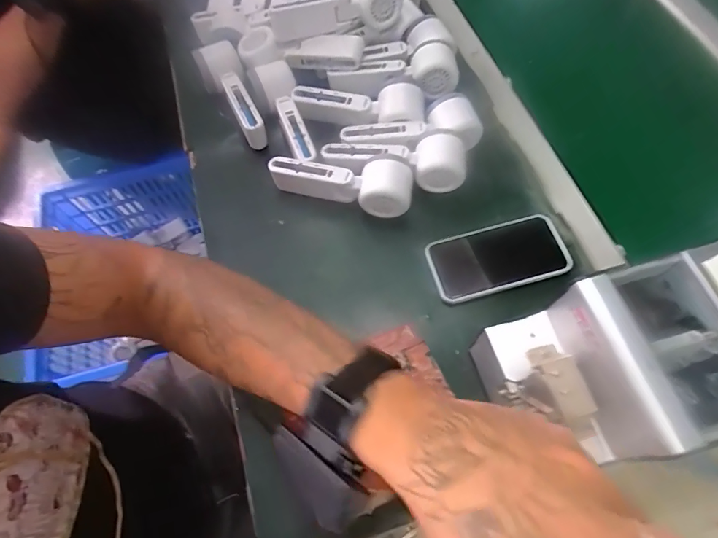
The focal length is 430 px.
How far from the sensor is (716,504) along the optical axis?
14.36 inches

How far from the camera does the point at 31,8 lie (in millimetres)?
538

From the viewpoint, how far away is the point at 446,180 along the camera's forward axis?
49.0cm

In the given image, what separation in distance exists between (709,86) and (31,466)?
1300 mm

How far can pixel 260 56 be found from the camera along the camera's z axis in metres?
0.537

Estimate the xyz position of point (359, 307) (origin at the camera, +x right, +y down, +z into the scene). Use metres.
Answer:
(0.000, 0.044, 0.487)

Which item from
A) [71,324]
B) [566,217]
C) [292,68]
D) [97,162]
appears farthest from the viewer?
[97,162]

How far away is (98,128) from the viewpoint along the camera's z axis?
0.788 meters

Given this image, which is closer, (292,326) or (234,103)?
(292,326)

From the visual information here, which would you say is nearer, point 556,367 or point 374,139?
point 556,367

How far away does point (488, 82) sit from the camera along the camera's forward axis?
1.949 feet

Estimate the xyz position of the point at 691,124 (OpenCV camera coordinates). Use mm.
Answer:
(803, -350, 1032)

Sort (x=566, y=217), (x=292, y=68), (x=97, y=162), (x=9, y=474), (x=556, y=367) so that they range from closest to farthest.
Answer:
(x=9, y=474)
(x=556, y=367)
(x=566, y=217)
(x=292, y=68)
(x=97, y=162)

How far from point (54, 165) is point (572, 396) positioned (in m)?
1.496

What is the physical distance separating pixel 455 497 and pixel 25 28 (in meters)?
0.737

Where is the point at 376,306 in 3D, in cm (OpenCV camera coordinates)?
(2.0, 4.3, 48.8)

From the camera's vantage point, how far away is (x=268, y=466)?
39.5cm

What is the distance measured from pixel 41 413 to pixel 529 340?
0.359 meters

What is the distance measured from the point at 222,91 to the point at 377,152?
0.234 m

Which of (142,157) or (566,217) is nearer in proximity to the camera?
(566,217)

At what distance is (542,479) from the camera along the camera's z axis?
211 millimetres

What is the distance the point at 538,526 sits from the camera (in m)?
0.200

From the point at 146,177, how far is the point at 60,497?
78.7cm
